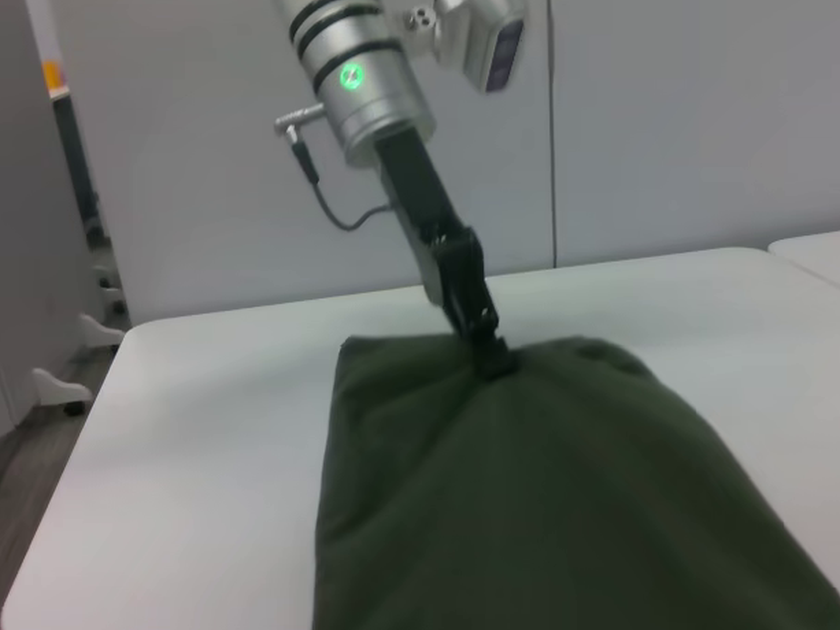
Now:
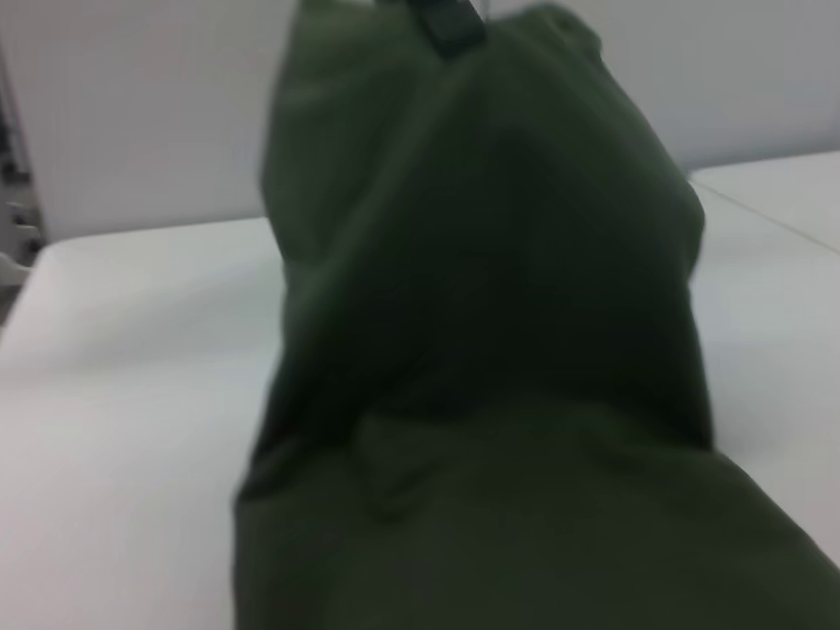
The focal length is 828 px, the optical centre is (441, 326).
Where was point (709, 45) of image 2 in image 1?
[782, 116]
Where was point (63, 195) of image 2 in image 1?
[143, 278]
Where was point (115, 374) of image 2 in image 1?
[187, 464]
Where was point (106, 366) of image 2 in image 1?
[178, 455]
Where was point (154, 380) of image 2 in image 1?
[223, 471]
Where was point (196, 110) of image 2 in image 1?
[270, 194]
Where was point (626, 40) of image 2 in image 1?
[696, 113]
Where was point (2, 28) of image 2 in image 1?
[87, 122]
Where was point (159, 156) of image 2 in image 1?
[234, 239]
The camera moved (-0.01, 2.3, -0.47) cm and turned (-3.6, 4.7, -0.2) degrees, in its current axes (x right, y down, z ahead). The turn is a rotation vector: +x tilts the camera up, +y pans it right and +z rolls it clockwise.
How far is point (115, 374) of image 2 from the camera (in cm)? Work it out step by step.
Same point in image 1: (187, 464)
Lens distortion: small
Corrected for the turn = (187, 464) rotated by (3.6, -4.7, 0.2) degrees = (113, 413)
Parallax in y = 413 - 374 = 39 px
Pixels from centre = 413 - 326 = 87 px
Depth = (focal length × move down - pixels from centre × move ahead) / parallax = (828 × 2.3 - 87 × (-0.47)) / 39 = (1904.4 - (-40.89)) / 39 = 1945.29 / 39 = 49.9 cm
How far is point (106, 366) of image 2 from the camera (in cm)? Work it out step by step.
Same point in image 1: (178, 455)
Lens distortion: small
Corrected for the turn = (178, 455) rotated by (3.6, -4.7, 0.2) degrees = (103, 404)
Parallax in y = 404 - 366 = 38 px
Pixels from centre = 404 - 326 = 78 px
Depth = (focal length × move down - pixels from centre × move ahead) / parallax = (828 × 2.3 - 78 × (-0.47)) / 38 = (1904.4 - (-36.66)) / 38 = 1941.06 / 38 = 51.1 cm
